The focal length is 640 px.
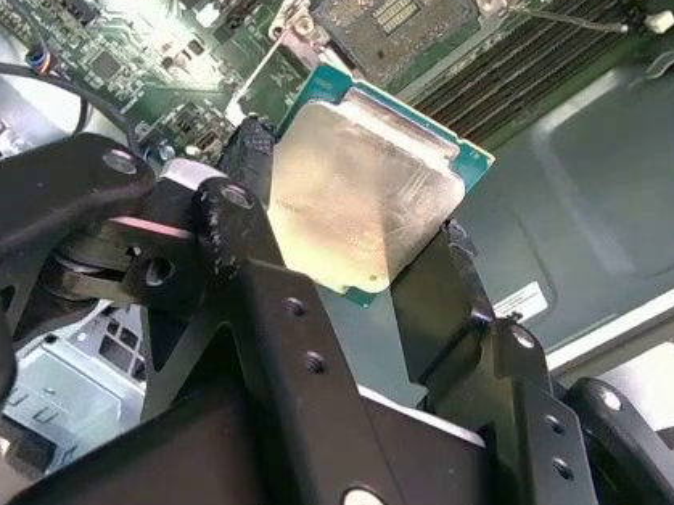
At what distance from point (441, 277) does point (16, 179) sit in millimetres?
89

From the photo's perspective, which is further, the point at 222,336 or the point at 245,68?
the point at 245,68

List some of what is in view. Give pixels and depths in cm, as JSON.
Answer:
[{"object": "cpu", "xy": [364, 190], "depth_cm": 14.5}]

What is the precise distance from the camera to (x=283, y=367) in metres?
0.074

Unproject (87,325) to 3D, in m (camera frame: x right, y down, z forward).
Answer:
(-0.126, 0.037, 0.318)

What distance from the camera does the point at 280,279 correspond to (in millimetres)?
88

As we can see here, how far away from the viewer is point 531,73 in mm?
311

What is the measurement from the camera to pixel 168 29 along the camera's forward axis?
0.968 ft

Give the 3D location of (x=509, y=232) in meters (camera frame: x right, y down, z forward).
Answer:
(0.077, -0.009, 0.290)

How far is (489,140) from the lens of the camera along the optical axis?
0.332 metres

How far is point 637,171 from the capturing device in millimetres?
263

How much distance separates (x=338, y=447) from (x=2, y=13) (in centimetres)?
30.1

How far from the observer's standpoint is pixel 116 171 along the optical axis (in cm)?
9.9

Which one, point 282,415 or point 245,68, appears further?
point 245,68

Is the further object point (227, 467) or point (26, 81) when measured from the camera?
point (26, 81)

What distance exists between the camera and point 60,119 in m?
0.333

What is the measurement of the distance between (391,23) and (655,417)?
26.1cm
